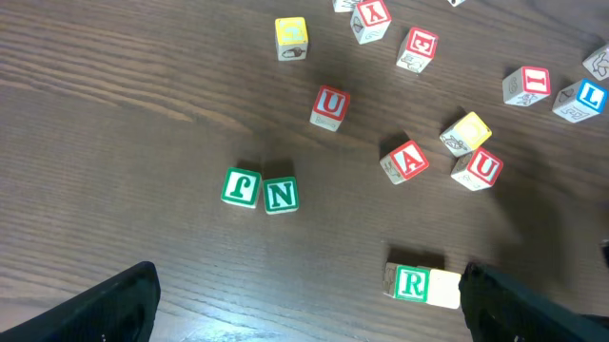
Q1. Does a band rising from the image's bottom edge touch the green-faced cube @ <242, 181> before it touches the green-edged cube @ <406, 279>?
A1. no

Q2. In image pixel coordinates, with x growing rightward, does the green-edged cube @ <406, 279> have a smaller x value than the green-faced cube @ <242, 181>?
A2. no

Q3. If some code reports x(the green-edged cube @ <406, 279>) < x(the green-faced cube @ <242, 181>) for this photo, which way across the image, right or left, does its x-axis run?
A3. left

